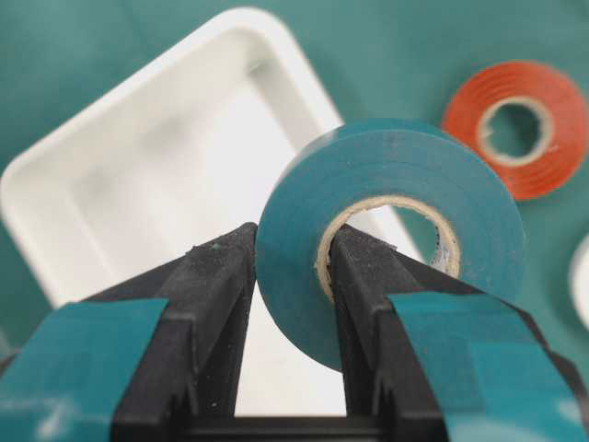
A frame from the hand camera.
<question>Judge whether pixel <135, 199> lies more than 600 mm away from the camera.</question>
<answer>no</answer>
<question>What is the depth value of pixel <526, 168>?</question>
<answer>314 mm</answer>
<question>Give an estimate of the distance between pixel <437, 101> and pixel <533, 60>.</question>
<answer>55 mm</answer>
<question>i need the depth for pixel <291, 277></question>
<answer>145 mm</answer>
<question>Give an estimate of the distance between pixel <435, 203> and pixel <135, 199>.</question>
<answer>297 mm</answer>
